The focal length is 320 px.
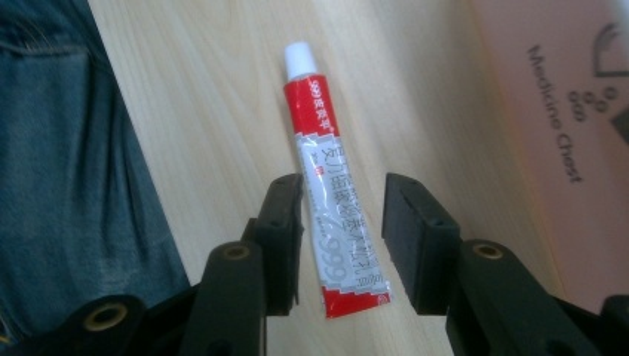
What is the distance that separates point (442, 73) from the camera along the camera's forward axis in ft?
0.527

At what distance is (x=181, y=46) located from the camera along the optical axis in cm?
16.2

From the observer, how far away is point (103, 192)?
0.215 meters

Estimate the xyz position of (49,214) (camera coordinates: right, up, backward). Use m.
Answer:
(-0.172, -0.024, -0.208)

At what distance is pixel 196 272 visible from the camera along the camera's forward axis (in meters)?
0.158

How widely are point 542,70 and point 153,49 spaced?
0.175 m

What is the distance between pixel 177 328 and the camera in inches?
2.42

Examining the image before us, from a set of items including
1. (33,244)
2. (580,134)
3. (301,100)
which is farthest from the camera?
(33,244)

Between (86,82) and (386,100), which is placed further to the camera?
(86,82)

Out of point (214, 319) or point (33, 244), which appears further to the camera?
point (33, 244)

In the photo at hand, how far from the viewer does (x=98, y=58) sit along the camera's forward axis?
225 mm

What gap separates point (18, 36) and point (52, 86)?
4.3cm

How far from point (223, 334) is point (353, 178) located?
0.391 feet

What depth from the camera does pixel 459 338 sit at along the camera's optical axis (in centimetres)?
6.4

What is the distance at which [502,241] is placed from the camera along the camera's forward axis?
158 mm

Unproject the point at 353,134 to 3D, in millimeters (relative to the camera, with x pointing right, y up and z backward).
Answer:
(20, 22, -160)

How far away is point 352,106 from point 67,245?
0.204 m

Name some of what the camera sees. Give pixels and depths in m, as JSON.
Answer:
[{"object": "tube", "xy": [330, 186], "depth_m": 0.149}]
